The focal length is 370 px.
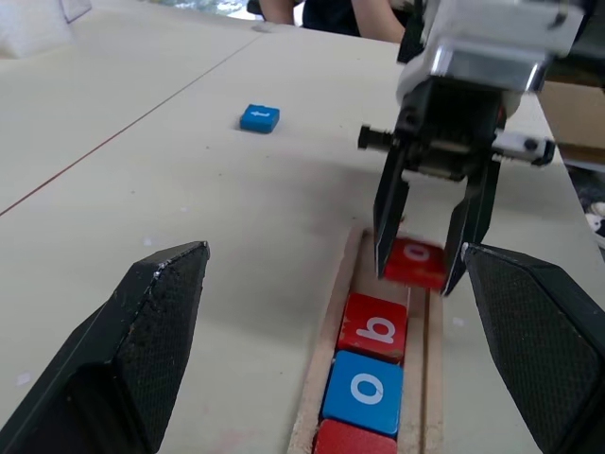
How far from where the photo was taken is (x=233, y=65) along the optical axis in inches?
18.54

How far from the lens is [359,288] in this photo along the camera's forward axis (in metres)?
0.212

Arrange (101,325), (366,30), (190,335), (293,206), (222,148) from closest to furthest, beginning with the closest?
(101,325), (190,335), (293,206), (222,148), (366,30)

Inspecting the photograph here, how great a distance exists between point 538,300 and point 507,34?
0.349ft

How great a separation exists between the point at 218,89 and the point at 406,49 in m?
0.258

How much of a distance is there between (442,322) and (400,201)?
7.0 cm

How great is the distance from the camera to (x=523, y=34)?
130mm

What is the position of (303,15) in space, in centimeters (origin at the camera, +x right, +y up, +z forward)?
(0.4, 49.5, 84.9)

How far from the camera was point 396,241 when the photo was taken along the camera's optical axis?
0.205m

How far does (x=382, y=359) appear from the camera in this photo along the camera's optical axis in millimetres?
175

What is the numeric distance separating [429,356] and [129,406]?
0.509 feet

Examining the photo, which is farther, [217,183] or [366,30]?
[366,30]

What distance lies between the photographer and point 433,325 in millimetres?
196

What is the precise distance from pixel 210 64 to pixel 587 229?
0.435 meters

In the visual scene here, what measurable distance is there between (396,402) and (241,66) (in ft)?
1.435

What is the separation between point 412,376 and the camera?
0.173m

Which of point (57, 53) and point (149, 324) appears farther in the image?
point (57, 53)

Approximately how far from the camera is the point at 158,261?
0.255 ft

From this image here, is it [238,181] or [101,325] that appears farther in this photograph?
[238,181]

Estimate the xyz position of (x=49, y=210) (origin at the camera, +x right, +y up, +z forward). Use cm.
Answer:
(-17.0, 1.3, 24.7)

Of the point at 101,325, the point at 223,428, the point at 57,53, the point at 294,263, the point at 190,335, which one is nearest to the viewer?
the point at 101,325

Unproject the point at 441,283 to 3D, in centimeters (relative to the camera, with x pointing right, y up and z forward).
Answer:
(7.0, -2.7, 18.7)

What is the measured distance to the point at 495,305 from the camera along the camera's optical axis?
0.088 metres
